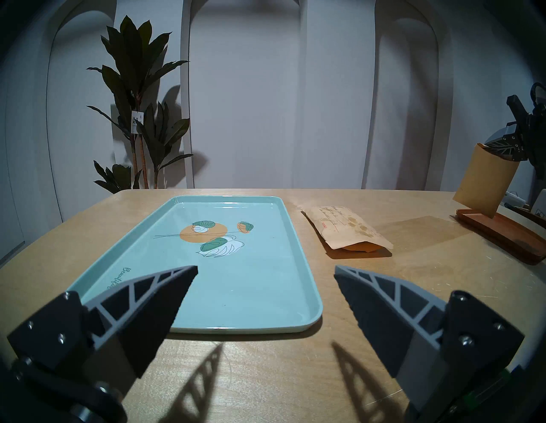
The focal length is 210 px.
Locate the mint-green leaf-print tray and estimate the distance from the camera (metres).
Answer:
[302, 283], 0.211 metres

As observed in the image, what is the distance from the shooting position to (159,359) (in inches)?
5.12

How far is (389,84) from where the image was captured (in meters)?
1.535

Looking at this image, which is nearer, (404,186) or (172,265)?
(172,265)

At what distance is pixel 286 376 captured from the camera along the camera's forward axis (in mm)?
126

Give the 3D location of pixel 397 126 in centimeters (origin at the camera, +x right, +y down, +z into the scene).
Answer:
(109.4, -71.6, 165.0)

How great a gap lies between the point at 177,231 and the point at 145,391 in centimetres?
23.4

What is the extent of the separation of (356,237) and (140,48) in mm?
1314

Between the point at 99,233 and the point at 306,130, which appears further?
the point at 306,130

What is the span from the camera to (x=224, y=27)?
127.6 centimetres

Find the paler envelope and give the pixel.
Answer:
[484,180]

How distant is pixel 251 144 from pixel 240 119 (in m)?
0.195

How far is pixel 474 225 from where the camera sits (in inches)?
14.40

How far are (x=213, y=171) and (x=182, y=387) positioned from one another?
1.591 metres

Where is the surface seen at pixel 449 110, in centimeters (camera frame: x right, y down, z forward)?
(155.4, -85.9, 148.4)

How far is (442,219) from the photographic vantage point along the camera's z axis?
40.4cm

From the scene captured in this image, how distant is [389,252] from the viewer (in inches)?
11.09

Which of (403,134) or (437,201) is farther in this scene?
(403,134)

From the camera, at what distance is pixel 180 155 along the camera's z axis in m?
1.353
